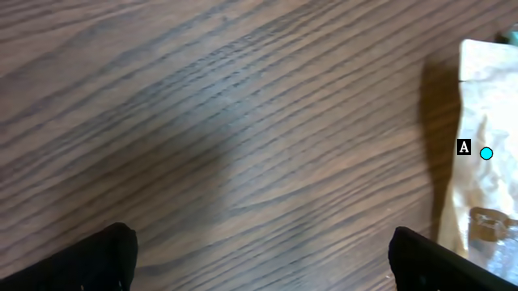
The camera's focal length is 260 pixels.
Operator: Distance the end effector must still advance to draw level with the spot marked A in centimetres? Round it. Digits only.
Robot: 6
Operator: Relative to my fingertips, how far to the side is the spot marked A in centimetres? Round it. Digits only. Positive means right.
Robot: 13
